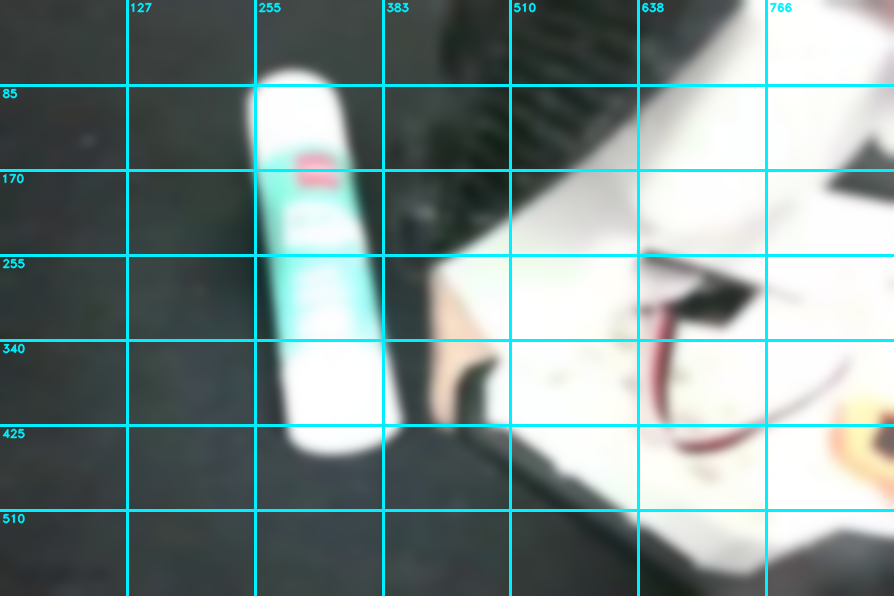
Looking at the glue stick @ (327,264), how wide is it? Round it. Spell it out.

Two centimetres.

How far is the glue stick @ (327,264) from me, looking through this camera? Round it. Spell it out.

Eighteen centimetres.

